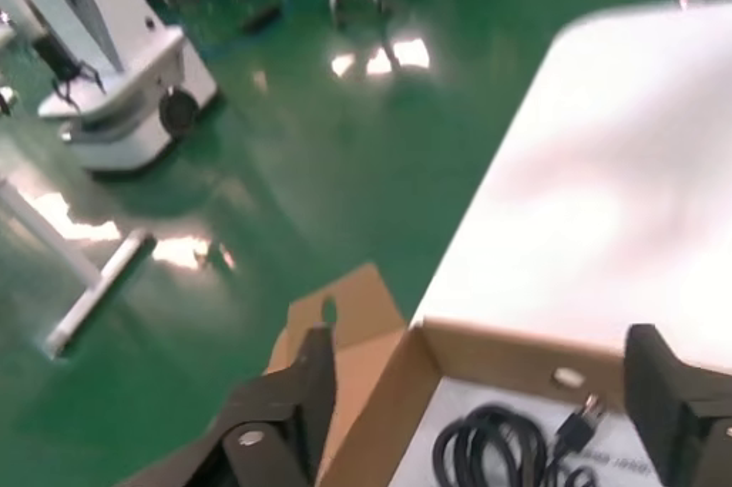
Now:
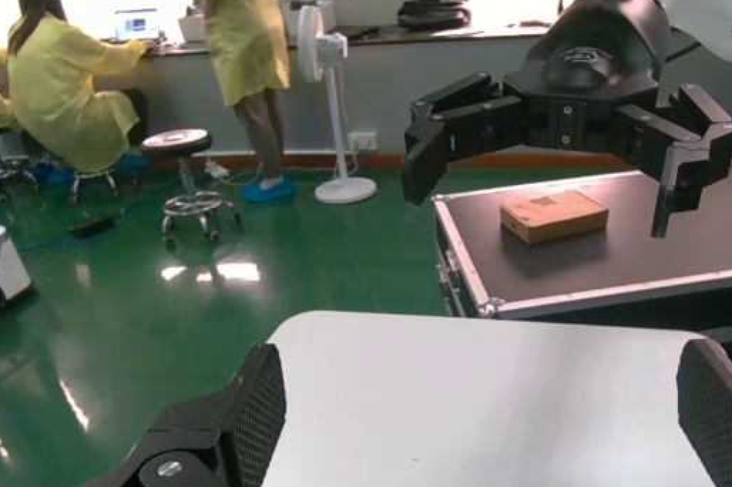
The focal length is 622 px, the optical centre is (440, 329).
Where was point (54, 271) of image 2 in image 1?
[237, 72]
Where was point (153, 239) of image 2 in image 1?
[321, 26]
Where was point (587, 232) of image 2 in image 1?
out of view
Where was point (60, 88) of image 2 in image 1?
out of view
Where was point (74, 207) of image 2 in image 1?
[238, 2]
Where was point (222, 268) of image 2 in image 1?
[397, 48]
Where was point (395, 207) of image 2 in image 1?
out of view
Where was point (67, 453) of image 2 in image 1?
[283, 256]
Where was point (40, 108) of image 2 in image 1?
out of view
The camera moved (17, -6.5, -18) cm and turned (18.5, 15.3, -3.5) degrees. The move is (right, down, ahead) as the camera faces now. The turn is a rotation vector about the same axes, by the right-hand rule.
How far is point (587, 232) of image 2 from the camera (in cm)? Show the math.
In image 1: out of view, so can't triangulate
Depth by eye ≈ 164.9 cm
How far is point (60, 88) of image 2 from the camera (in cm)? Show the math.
In image 1: out of view, so can't triangulate
Depth by eye ≈ 310.6 cm
